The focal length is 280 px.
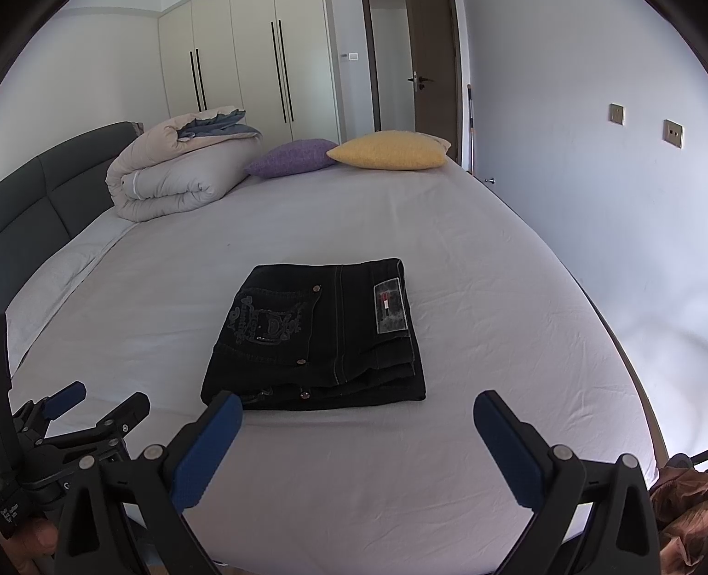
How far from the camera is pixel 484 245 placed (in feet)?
1.748

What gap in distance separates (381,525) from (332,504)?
0.050 m

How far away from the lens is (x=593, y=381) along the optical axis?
0.256 meters

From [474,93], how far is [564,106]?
147.5cm

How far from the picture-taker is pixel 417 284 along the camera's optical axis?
0.454 m

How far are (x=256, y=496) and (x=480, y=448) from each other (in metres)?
0.227

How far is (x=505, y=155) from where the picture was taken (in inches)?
73.16

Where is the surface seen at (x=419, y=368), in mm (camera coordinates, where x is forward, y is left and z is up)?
(306, -73, -90)

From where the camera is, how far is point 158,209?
39.47 inches

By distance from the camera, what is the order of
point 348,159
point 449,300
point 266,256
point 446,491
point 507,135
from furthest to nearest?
1. point 507,135
2. point 348,159
3. point 266,256
4. point 449,300
5. point 446,491

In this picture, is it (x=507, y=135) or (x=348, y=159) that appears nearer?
(x=348, y=159)

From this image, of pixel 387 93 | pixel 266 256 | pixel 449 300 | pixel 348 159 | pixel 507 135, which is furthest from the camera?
pixel 387 93

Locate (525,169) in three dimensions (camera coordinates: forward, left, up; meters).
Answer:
(1.595, -1.170, 0.836)

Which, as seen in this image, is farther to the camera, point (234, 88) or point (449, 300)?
point (234, 88)

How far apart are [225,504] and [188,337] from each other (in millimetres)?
281

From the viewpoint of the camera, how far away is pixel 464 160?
8.491 feet

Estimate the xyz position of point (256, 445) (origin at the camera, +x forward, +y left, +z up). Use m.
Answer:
(0.258, 0.105, -0.166)

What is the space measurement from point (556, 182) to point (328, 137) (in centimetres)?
176.0

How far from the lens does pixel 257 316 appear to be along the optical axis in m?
0.382

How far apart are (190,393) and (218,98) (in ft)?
8.197

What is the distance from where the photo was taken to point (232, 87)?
1790 millimetres

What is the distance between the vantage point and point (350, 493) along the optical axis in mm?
213

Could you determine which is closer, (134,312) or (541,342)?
(541,342)
